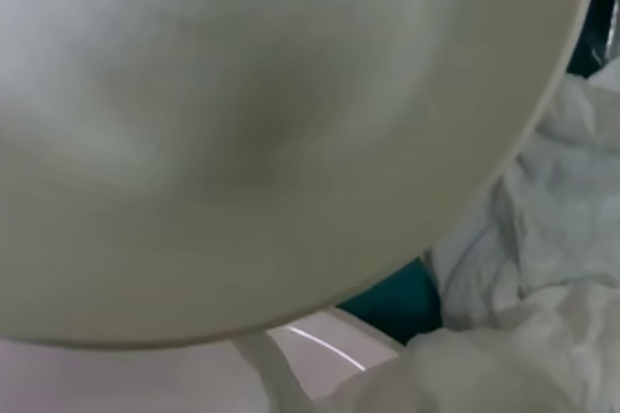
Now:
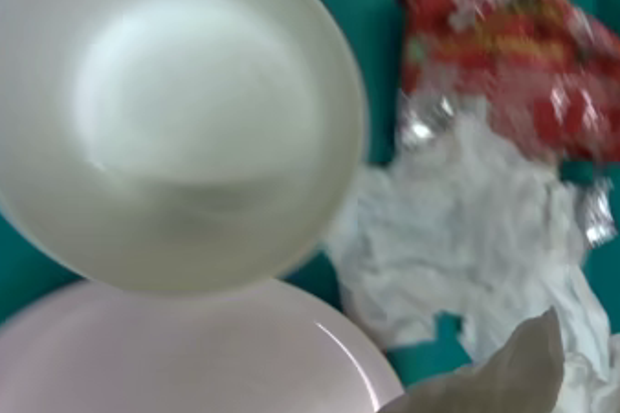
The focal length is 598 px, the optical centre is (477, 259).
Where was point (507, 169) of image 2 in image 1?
out of view
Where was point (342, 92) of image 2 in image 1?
out of view
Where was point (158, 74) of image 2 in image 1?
out of view
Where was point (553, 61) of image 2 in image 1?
out of view
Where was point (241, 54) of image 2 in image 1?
out of view
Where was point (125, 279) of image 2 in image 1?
out of view
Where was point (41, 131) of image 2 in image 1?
out of view
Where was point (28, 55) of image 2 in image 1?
out of view
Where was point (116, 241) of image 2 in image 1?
out of view
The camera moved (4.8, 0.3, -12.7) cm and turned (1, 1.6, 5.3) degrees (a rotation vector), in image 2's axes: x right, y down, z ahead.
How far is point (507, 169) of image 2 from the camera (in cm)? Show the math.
Same point in image 1: out of view, so can't triangulate
Depth ≈ 23.1 cm
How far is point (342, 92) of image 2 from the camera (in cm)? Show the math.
Same point in image 1: out of view, so can't triangulate
Depth ≈ 20.9 cm
